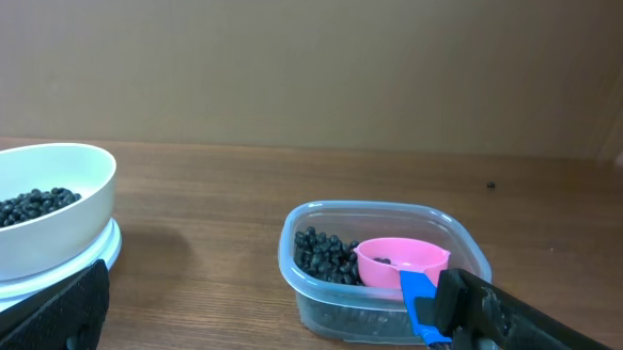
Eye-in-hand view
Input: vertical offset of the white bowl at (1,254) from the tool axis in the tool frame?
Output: 102 millimeters down
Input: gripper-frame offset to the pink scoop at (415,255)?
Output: 126 millimeters right, 144 millimeters down, 181 millimeters forward
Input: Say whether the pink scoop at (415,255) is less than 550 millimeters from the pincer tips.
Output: yes
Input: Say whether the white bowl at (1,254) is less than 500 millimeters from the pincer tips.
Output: yes
